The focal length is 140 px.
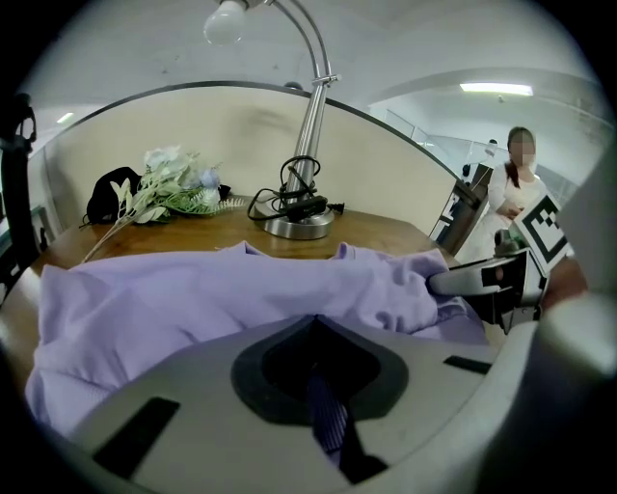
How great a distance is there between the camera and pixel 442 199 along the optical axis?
1.573ft

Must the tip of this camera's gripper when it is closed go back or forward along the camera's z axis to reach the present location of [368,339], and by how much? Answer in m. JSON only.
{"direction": "back", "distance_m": 0.041}

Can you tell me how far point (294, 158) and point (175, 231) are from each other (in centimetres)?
21.1

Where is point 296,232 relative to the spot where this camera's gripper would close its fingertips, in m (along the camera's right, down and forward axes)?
(-0.030, -0.072, 0.107)

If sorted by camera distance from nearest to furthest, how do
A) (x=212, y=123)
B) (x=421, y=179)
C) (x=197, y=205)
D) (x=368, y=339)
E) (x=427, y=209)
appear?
1. (x=368, y=339)
2. (x=197, y=205)
3. (x=212, y=123)
4. (x=421, y=179)
5. (x=427, y=209)

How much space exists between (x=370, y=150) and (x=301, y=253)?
1.127ft

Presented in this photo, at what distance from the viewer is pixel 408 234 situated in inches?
14.89

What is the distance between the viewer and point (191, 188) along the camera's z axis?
0.599ft

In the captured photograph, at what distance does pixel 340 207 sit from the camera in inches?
14.50

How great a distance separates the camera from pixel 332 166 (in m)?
0.34

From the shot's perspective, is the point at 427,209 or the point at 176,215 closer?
the point at 176,215

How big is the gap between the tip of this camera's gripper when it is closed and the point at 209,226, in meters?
0.21

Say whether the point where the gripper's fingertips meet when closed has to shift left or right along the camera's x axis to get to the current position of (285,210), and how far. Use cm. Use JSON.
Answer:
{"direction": "left", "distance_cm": 4.4}

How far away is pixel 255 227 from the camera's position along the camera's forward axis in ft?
0.75

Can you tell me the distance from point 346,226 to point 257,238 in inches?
7.62

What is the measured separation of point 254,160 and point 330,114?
208mm

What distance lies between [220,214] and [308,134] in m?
0.20

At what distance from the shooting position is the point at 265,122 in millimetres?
254

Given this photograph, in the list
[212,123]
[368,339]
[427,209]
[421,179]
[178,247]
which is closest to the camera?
[368,339]

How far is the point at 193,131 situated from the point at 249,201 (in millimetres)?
215

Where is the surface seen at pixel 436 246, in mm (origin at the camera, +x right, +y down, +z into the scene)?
(389, 6, 372)

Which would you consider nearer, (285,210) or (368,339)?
(368,339)

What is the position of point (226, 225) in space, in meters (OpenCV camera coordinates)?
(-0.136, -0.031, 0.213)

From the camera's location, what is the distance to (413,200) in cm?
45.1

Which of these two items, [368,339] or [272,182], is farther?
[272,182]

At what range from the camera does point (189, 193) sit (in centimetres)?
18.1

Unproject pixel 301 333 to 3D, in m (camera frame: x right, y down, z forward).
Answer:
(-0.007, 0.059, 0.087)
